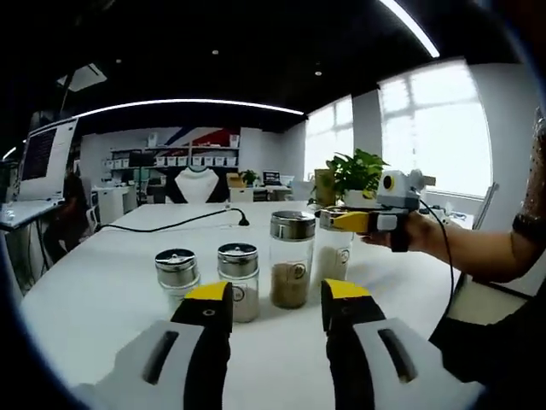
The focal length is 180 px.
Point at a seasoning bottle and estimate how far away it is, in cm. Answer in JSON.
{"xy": [293, 226], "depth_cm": 19.8}
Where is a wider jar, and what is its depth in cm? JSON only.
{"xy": [179, 277], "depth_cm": 13.8}
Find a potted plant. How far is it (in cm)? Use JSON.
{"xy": [357, 174], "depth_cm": 90.4}
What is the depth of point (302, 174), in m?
4.648
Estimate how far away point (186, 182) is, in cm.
115.2
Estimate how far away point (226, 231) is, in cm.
54.2
